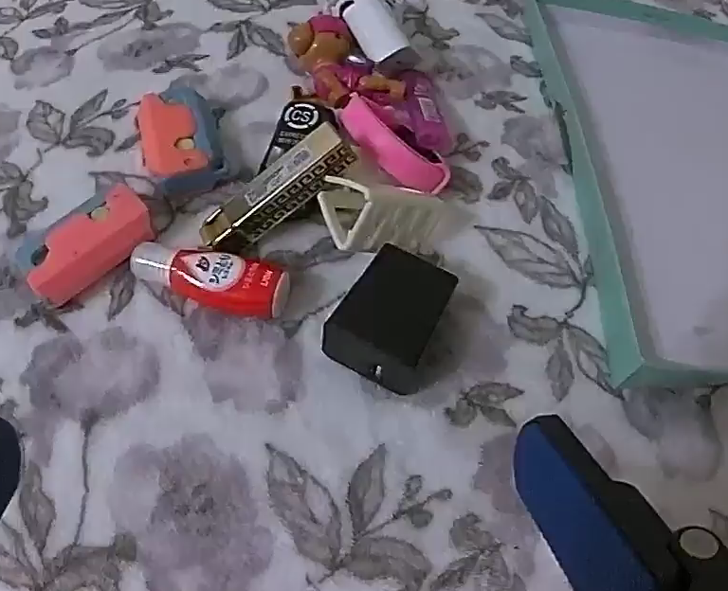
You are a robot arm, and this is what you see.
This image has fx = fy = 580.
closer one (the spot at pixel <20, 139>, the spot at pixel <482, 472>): spot at pixel <482, 472>
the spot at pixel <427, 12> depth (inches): 15.6
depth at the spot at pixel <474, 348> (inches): 10.5
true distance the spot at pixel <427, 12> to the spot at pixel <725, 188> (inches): 9.7
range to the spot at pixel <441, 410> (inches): 9.9
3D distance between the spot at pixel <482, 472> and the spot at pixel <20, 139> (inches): 12.9
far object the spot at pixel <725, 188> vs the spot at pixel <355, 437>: spot at pixel <725, 188>
